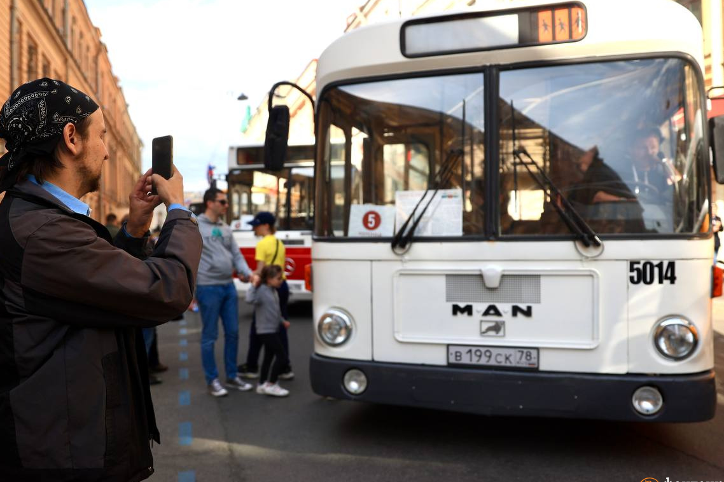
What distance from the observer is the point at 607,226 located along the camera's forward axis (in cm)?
407

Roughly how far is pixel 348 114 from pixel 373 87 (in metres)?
0.25

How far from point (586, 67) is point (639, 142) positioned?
54 cm

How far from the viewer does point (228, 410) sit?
5656 mm

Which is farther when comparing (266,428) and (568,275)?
(266,428)

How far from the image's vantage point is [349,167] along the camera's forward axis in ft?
15.4

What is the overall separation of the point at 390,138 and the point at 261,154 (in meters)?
7.79

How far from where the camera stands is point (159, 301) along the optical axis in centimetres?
166

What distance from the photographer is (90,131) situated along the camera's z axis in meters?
1.75

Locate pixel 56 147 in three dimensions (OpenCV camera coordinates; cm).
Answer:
(-75, -23, 170)

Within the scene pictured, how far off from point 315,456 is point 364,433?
1.79 ft

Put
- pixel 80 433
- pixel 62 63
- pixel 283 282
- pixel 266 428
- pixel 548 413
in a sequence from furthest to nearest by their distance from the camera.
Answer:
pixel 62 63
pixel 283 282
pixel 266 428
pixel 548 413
pixel 80 433

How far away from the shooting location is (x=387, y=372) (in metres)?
4.33

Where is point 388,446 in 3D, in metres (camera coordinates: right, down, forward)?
(0.17, 1.35, 4.57)

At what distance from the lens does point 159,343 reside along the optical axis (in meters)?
9.31

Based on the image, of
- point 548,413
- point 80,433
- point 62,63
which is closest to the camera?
point 80,433

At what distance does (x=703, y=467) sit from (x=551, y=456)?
844 millimetres

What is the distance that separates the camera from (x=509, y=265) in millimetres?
4171

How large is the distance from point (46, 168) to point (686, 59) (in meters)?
3.62

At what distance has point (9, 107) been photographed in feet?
5.45

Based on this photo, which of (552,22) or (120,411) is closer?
(120,411)

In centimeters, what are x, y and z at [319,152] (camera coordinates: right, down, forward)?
(-29, -61, 476)

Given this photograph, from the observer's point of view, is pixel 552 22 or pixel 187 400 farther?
pixel 187 400
